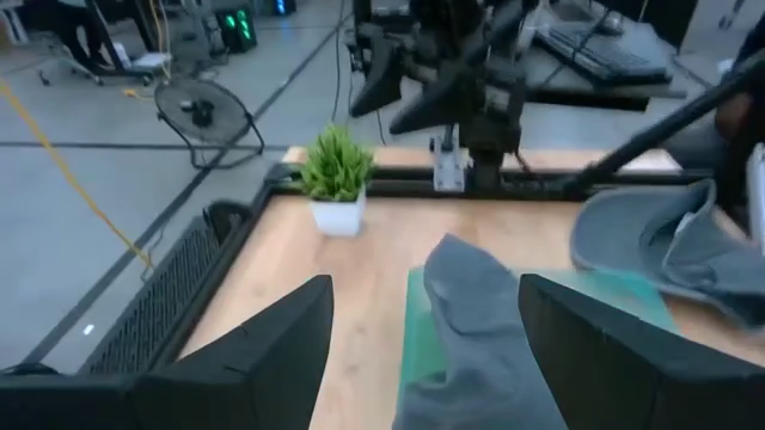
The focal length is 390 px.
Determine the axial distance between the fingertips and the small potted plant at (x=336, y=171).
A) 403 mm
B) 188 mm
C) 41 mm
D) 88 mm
A

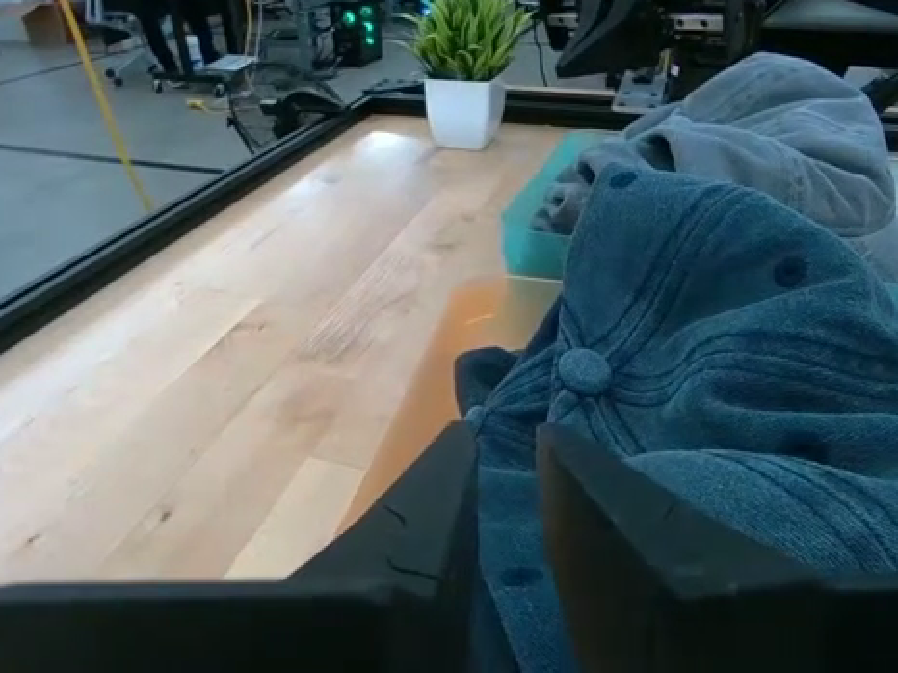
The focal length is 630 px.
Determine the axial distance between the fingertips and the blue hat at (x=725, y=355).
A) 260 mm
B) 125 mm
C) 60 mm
C

